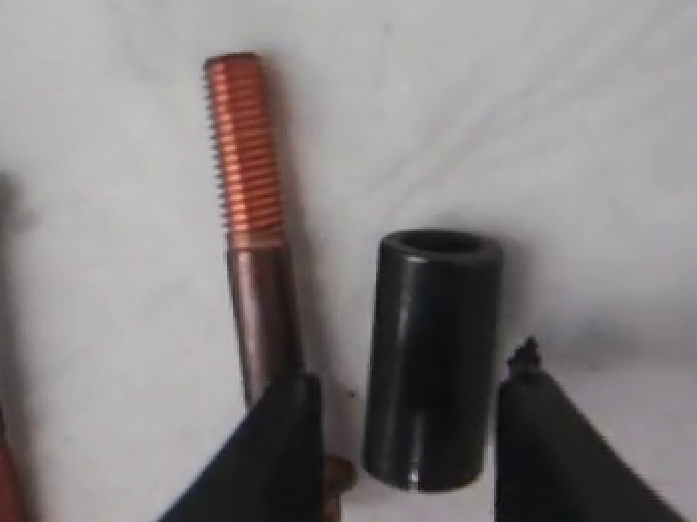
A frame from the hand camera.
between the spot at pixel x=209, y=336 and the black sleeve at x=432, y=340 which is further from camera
spot at pixel x=209, y=336
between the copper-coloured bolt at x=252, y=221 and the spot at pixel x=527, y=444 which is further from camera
copper-coloured bolt at x=252, y=221
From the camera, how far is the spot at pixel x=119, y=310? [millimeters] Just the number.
172
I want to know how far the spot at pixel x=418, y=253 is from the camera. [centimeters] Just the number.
13.8
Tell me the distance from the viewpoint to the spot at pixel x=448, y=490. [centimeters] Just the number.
14.6
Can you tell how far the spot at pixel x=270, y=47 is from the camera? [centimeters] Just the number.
15.6
